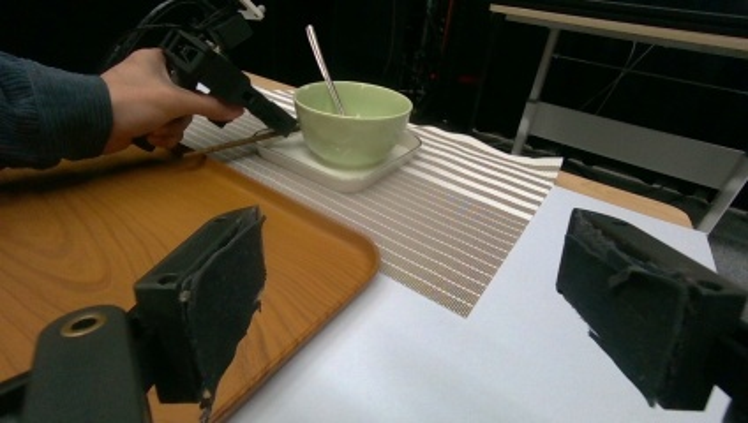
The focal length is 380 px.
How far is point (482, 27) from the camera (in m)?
1.86
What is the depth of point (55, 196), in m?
0.31
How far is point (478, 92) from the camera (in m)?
1.63
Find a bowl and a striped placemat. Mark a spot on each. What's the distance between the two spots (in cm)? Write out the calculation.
Bowl: pixel (351, 140), depth ≈ 36.2 cm
Striped placemat: pixel (445, 214), depth ≈ 35.0 cm
Gap across the image ≈ 11.1 cm
Depth gap = 36.2 - 35.0 = 1.2 cm
Distance = √(gap across the image² + depth gap²) = √(11.1² + 1.2²) = 11.2 cm
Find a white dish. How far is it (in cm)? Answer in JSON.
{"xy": [286, 152], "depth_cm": 42.0}
